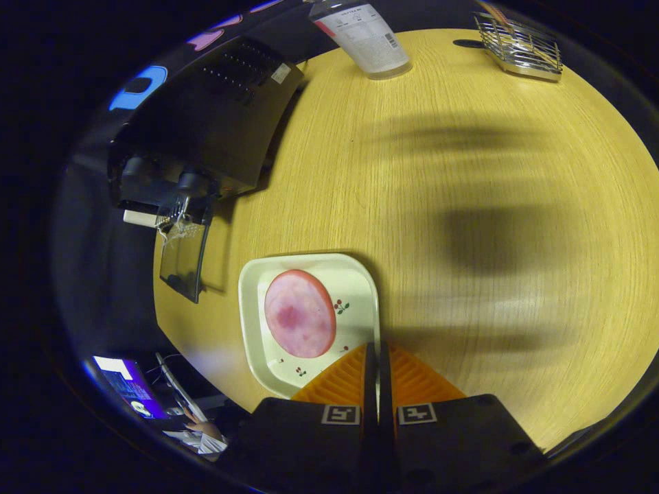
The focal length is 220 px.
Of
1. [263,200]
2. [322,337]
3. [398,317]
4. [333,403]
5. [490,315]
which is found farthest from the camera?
[263,200]

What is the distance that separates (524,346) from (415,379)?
0.08m

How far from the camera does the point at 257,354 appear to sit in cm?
20.8

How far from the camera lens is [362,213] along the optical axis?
6.54 inches

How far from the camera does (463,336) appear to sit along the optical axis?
114 mm

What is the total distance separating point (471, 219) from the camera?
120 millimetres

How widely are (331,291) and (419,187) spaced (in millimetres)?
110

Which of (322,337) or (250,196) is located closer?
(322,337)

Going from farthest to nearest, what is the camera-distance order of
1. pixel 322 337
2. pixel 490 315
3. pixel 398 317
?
pixel 322 337 > pixel 398 317 > pixel 490 315

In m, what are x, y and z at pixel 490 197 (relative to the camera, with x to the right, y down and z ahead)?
(0.099, -0.038, 0.113)

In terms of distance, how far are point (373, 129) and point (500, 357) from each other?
0.744ft

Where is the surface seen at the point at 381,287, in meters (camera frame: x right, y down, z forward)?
(0.035, 0.033, 0.151)

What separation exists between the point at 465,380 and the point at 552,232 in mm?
129

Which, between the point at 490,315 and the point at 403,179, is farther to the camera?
the point at 403,179

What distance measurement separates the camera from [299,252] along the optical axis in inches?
7.82

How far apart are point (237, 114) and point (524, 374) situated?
1.135ft

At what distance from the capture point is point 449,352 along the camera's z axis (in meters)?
0.12

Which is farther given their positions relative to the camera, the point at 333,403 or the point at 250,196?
the point at 250,196

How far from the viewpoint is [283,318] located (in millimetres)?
189

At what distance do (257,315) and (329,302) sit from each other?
3.82 inches

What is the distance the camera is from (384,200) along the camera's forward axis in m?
0.16

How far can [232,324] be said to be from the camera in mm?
265

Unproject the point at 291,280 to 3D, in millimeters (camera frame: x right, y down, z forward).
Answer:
(-33, 32, 187)
